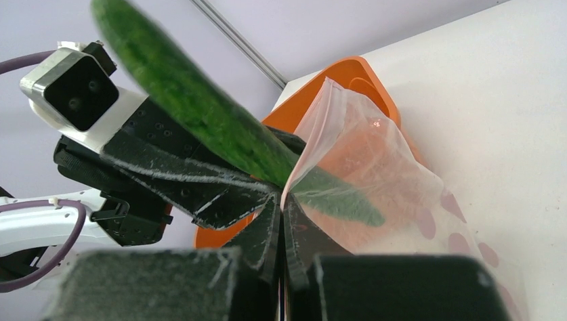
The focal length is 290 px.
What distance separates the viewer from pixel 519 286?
0.301m

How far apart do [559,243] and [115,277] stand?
411mm

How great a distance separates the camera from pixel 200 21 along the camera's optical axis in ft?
3.118

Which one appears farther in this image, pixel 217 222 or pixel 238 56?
pixel 238 56

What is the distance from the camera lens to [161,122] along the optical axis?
0.684 ft

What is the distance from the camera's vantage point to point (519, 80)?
440 millimetres

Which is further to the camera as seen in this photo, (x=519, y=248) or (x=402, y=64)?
(x=402, y=64)

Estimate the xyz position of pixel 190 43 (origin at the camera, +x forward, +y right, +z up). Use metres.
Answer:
(0.925, -0.299, 0.375)

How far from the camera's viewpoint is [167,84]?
0.136 meters

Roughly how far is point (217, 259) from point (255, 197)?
15.3 cm

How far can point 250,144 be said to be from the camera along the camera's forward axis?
159 millimetres

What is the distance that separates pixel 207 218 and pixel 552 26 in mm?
590

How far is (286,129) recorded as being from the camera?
610 millimetres

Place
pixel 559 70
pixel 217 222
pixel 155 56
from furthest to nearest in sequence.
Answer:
pixel 559 70 → pixel 217 222 → pixel 155 56

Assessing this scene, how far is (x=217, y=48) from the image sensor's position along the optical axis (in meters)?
0.988

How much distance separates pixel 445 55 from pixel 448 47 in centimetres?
2.5

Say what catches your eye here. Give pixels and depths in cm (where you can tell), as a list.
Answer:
- film [376,153]
- pepper [193,106]: 14.4 cm

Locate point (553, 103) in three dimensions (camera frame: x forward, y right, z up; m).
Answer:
(0.386, 0.358, 0.076)
